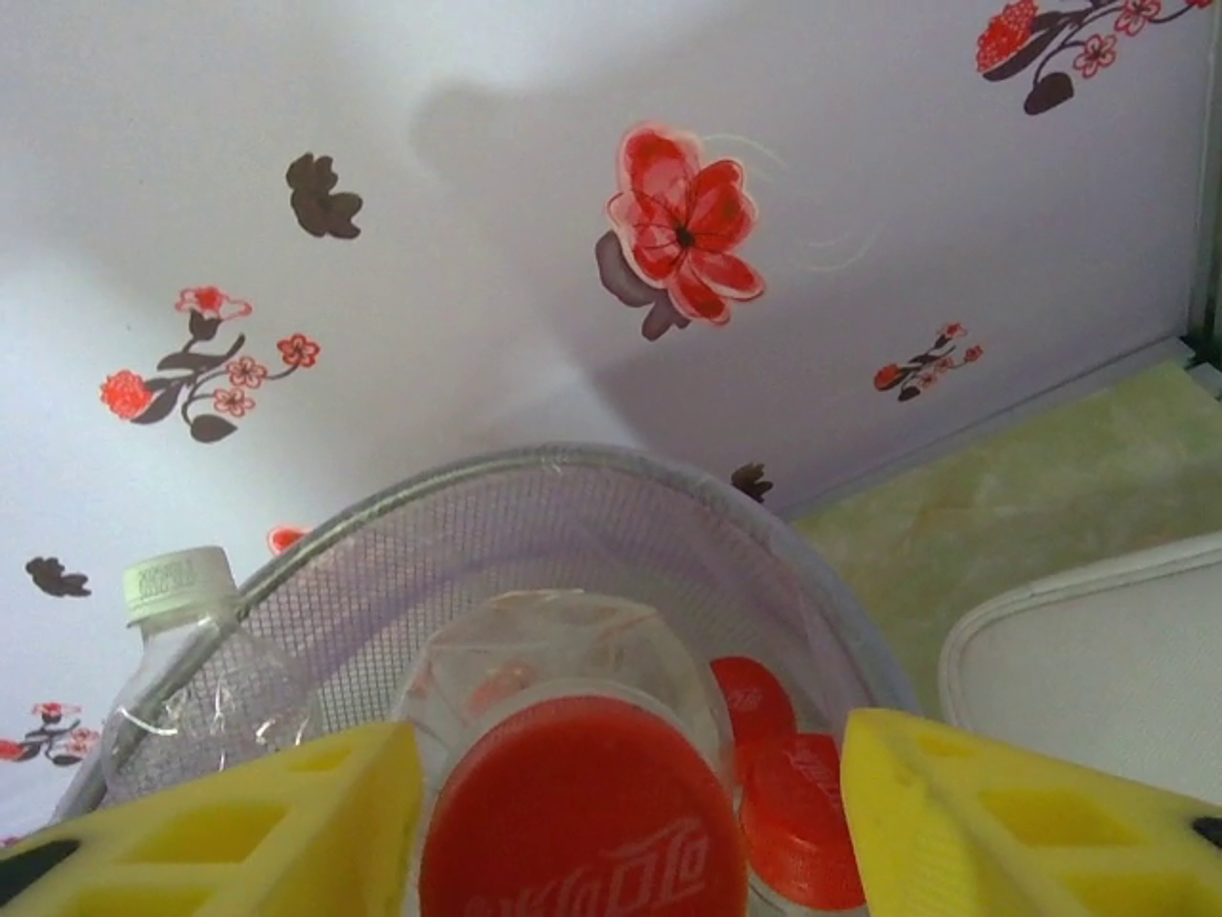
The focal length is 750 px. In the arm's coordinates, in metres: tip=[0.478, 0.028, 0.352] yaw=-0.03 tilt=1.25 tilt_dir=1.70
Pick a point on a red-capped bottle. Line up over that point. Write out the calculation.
Red-capped bottle: pixel (575, 812)
Where the gripper would land: (630, 751)
Gap right in the image ≈ -0.005 m
Gap up in the image ≈ -0.008 m
Image right, in the arm's axes = (cos(yaw), sin(yaw)) = (cos(-0.03), sin(-0.03)) = (1.000, -0.030)
Image up, in the arm's axes = (-sin(yaw), cos(yaw)) = (0.030, 1.000)
Move = gap right · image right + gap up · image up = -0.005 · (1.000, -0.030) + (-0.008) · (0.030, 1.000) = (-0.005, -0.008) m
Target = tip + move = (0.478, 0.028) + (-0.005, -0.008) = (0.473, 0.020) m
Distance to move = √((-0.005)² + (-0.008)²) = 0.009 m
Already lined up (within 0.02 m)? 0.009 < 0.02, so yes
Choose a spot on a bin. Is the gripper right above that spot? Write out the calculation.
Bin: pixel (575, 469)
Where the gripper would land: (630, 751)
Gap right in the image ≈ -0.045 m
Gap up in the image ≈ 0.120 m
Image right, in the arm's axes = (cos(yaw), sin(yaw)) = (cos(-0.03), sin(-0.03)) = (1.000, -0.030)
Image up, in the arm's axes = (-sin(yaw), cos(yaw)) = (0.030, 1.000)
Move = gap right · image right + gap up · image up = -0.045 · (1.000, -0.030) + 0.120 · (0.030, 1.000) = (-0.041, 0.121) m
Target = tip + move = (0.478, 0.028) + (-0.041, 0.121) = (0.437, 0.149) m
Distance to move = √((-0.041)² + 0.121²) = 0.128 m
Lined up (within 0.02 m)? 0.128 ≥ 0.02, so no
